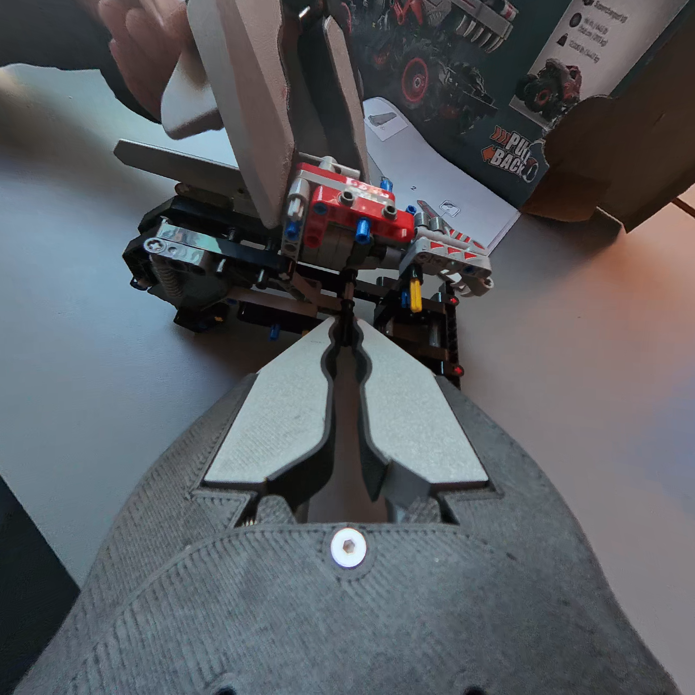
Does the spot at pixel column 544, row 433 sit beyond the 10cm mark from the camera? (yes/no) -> Yes
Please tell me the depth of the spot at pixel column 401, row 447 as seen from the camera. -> About 7.2cm
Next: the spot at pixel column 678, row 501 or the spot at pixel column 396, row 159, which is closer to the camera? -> The spot at pixel column 678, row 501
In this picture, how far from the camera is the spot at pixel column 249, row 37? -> About 8.6cm
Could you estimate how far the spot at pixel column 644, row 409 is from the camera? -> About 20.7cm
